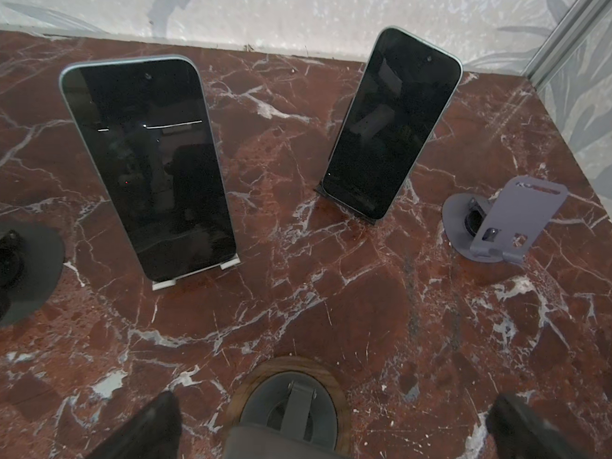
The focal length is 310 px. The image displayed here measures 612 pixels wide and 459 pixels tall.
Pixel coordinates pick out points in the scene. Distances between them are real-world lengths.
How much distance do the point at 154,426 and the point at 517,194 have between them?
0.987ft

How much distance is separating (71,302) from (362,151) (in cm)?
26.5

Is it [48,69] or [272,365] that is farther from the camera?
[48,69]

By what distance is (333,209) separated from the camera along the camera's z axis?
33.3cm

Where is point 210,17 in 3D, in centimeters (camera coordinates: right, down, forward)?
(-12.6, -26.5, 43.0)

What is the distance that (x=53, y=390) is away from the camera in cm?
23.8

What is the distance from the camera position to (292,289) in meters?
0.289

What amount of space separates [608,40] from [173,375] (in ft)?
2.224

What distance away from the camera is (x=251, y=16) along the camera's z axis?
0.432 m

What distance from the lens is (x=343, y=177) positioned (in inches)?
11.88

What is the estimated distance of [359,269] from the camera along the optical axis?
12.04 inches

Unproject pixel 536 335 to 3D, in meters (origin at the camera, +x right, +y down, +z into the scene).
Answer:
(0.231, 0.099, 0.296)

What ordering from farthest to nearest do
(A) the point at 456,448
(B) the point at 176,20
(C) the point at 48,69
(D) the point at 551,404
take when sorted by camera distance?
(B) the point at 176,20, (C) the point at 48,69, (D) the point at 551,404, (A) the point at 456,448

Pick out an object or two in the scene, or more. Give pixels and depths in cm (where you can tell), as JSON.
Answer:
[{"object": "empty grey stand", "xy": [288, 429]}, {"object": "white phone stand", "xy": [166, 284], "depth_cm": 25.8}]

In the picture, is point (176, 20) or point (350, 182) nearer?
point (350, 182)

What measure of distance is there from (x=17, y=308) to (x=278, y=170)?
0.239 metres

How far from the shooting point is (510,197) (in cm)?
26.9

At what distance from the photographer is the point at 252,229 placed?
311 mm
